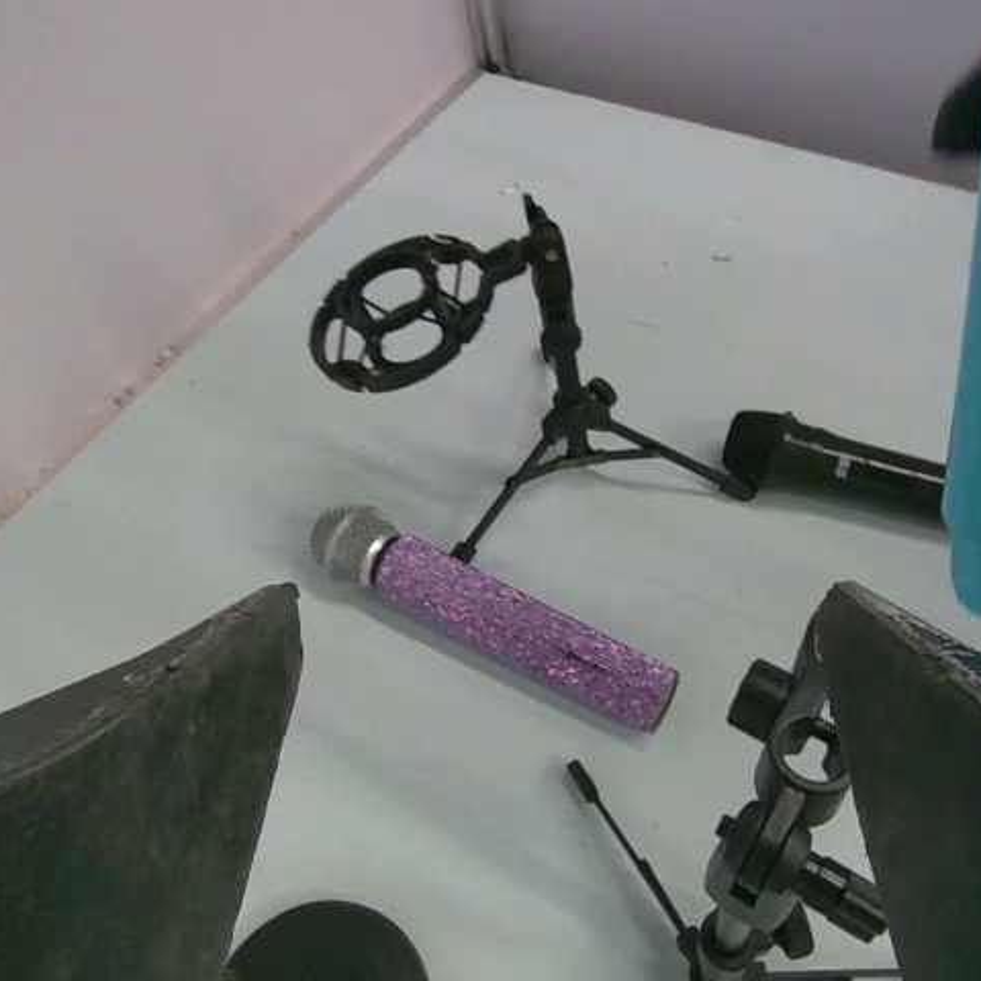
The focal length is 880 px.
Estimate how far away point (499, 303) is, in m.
0.691
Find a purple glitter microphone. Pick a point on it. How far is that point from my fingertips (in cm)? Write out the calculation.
Where the fingertips would meet: at (559, 604), depth ≈ 14.9 cm
Purple glitter microphone: at (475, 608), depth ≈ 50.1 cm
Forward = object depth − fingertip depth = 50.1 − 14.9 = 35.2 cm
Right of the fingertips ≈ -5.2 cm
Down from the fingertips ≈ 4.7 cm
Distance = √(forward² + right² + down²) = √(35.2² + (-5.2)² + 4.7²) = 35.9 cm
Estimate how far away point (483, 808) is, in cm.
47.0
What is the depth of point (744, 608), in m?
0.521
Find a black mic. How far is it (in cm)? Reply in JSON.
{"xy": [793, 458], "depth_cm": 53.1}
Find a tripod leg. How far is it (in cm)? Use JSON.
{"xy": [522, 475], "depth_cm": 54.8}
